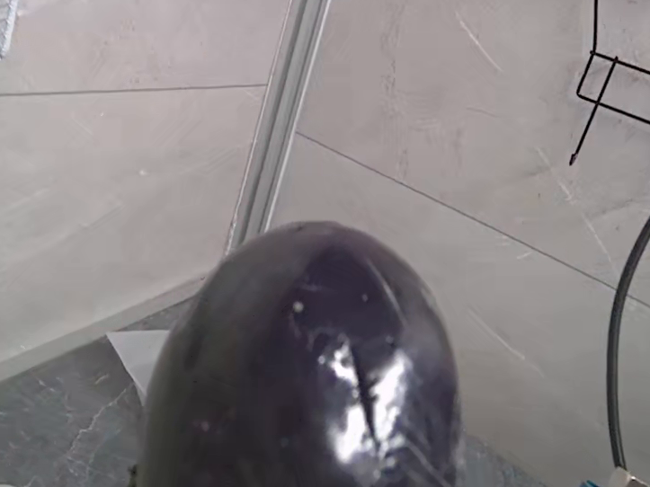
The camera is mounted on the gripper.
Operator: Distance from camera to pixel x=333, y=73: does it exceed 50 centimeters?
Robot: yes
Operator: How much is the distance from pixel x=300, y=212 to the dark purple eggplant at x=298, y=452?
Robot: 71.6 centimeters
Operator: Roughly how far is pixel x=507, y=340 from pixel x=121, y=240 in the actual scene?
Robot: 42.3 centimeters
Operator: Camera-to-dark purple eggplant at x=298, y=452 range?
Robot: 6.5 centimeters
Operator: From where the camera is, is pixel x=121, y=240 the more distant one compared to pixel x=28, y=241?
Robot: yes
Operator: distance between pixel x=93, y=31 and pixel x=28, y=241?
Robot: 17.7 centimeters
Operator: From this vantage point, how far off is pixel x=507, y=340?
Robot: 68.3 centimeters
Operator: I'm trying to tell which is farther from the camera, pixel x=93, y=31 or pixel x=300, y=212.
Robot: pixel x=300, y=212
